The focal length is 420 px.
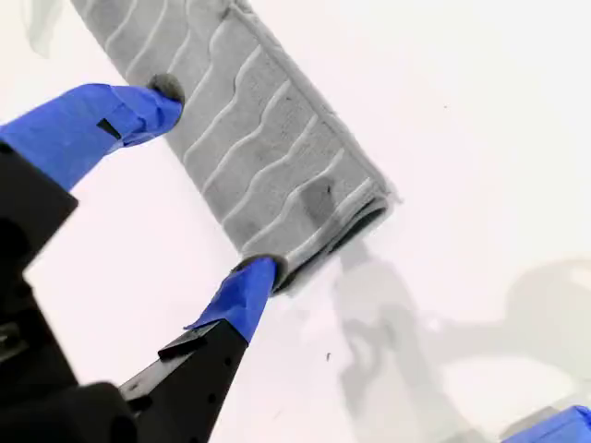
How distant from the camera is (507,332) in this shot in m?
0.198

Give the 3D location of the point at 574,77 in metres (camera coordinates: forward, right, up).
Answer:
(0.172, 0.114, 0.059)

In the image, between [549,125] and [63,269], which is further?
[63,269]

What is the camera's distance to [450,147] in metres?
0.200

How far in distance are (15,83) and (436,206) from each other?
31.9cm

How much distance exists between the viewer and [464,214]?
204 millimetres

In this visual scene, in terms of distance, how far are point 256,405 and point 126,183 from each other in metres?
0.165

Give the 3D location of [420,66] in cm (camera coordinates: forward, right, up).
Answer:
(19.6, 5.7, 7.2)

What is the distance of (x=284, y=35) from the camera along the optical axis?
21.9 centimetres

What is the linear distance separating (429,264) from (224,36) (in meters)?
0.160

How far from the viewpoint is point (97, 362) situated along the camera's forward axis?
0.306 meters

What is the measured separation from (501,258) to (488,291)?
0.67 inches

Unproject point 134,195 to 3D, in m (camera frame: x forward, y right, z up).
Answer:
(0.277, -0.109, 0.017)

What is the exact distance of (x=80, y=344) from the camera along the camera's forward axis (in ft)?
1.027

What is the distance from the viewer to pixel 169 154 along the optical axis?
0.256m

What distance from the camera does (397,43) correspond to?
0.198 metres

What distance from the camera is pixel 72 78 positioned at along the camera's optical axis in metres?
0.291

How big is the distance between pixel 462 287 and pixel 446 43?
4.54 inches

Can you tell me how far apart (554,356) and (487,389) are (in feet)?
0.112

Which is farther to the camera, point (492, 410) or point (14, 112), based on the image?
point (14, 112)

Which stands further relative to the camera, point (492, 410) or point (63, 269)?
point (63, 269)
